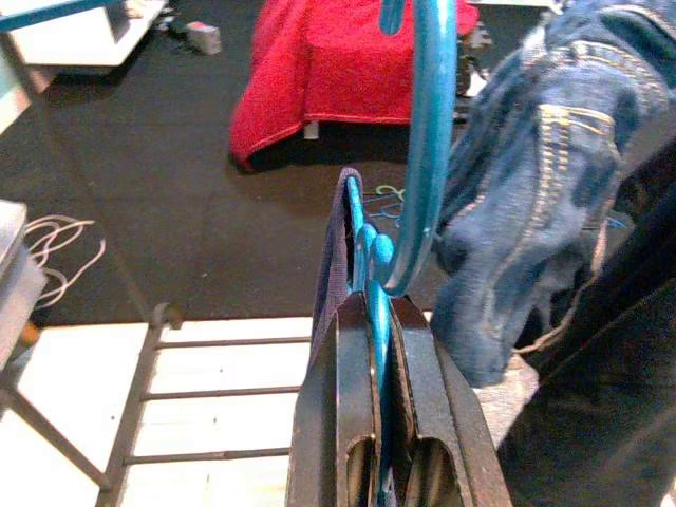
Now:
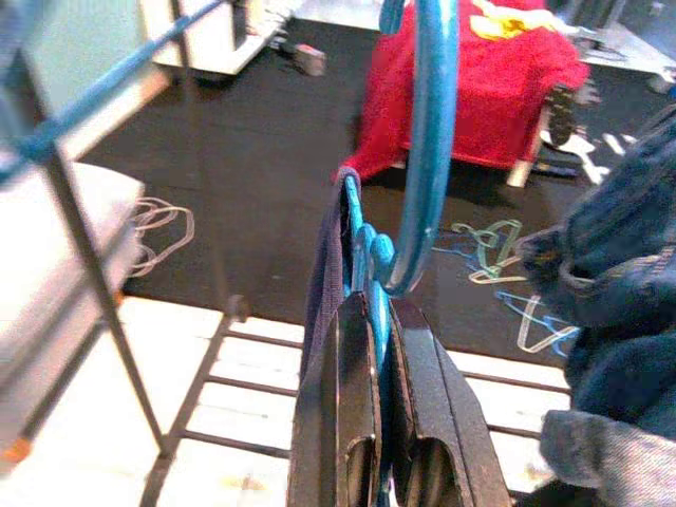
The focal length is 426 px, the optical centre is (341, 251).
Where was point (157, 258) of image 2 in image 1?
[69, 281]
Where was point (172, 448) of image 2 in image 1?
[117, 478]
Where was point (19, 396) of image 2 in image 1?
out of view
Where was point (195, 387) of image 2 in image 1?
[131, 408]
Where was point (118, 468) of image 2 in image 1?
out of view
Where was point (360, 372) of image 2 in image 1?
on the gripper
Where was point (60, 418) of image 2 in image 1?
out of view
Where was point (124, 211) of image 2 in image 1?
[6, 242]
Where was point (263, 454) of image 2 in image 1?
[217, 460]
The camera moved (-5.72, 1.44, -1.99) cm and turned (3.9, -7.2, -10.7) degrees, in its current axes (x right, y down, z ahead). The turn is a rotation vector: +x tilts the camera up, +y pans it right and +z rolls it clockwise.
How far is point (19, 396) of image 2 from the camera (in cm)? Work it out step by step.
In image 1: out of view, so can't triangulate
Depth: about 65.3 cm
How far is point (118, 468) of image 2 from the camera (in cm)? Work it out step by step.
In image 1: out of view, so can't triangulate
Depth: about 79.7 cm
